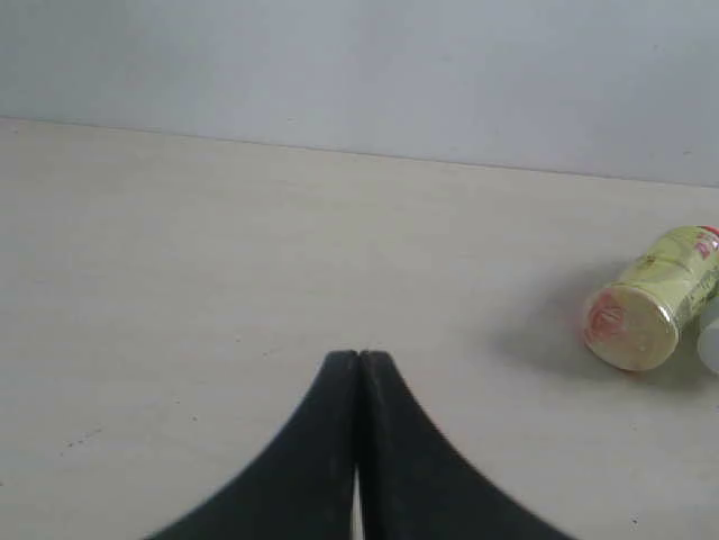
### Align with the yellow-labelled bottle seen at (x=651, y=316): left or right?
Right

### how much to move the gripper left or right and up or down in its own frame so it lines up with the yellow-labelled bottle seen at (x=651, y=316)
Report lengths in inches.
7.7in right, 4.1in down

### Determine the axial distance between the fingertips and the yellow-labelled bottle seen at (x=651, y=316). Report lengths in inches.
9.2in

